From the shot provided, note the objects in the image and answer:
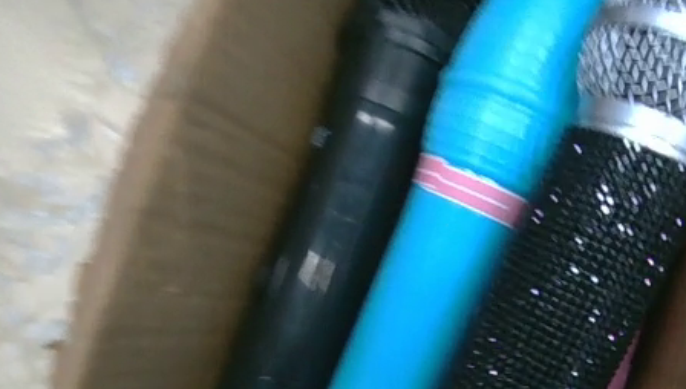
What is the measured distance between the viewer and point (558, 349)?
0.152 m

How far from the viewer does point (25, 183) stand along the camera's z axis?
33.2 cm

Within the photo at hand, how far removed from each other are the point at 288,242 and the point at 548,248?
0.286 ft

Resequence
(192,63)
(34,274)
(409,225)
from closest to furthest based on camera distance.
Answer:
(192,63) < (409,225) < (34,274)

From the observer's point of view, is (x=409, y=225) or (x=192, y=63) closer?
(x=192, y=63)

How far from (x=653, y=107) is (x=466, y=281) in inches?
2.63

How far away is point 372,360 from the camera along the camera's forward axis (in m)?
0.189

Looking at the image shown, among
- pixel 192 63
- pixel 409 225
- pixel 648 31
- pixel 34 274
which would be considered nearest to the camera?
pixel 648 31

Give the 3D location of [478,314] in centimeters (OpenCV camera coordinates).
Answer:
(3.5, 3.1, 17.0)

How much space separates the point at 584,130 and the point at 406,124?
65mm

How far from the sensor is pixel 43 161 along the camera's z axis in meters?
0.331

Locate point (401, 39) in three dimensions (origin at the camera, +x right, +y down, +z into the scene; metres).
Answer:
(0.019, -0.048, 0.213)

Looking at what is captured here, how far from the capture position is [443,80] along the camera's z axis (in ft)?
0.652

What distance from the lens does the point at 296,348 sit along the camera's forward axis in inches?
8.10

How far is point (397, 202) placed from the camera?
0.701 ft

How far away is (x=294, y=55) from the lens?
8.14 inches

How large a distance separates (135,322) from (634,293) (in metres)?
0.126

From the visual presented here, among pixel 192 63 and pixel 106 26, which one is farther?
pixel 106 26

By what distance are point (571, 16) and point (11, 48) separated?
279 millimetres

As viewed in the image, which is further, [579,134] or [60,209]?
[60,209]

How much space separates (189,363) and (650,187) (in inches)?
5.49

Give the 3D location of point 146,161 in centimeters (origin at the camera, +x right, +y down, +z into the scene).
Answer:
(-4.8, -0.8, 16.8)

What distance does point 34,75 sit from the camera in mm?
339
